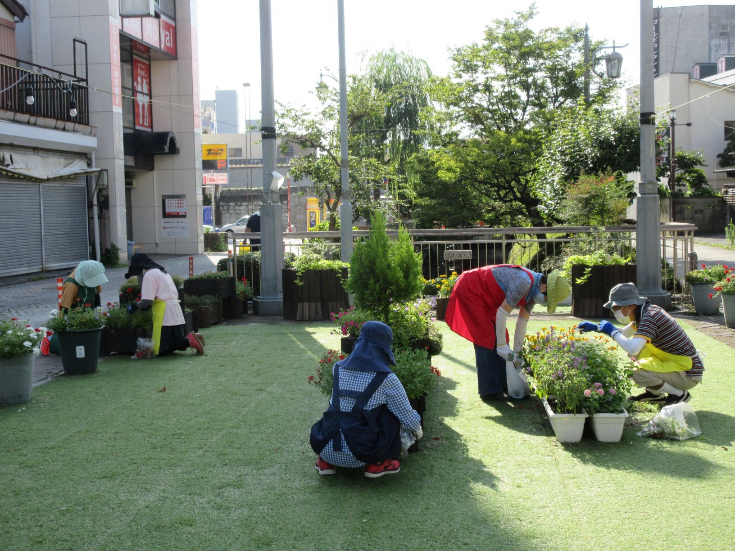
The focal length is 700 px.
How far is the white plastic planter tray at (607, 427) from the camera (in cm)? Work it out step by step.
Endpoints: (591, 416), (627, 416)
True span ≈ 28.8 cm
Span in pixels = 627 - 591 = 36 px
Distance from the camera = focal length · true span / span in pixels = 700 · 28.8 / 36 = 560.0 cm
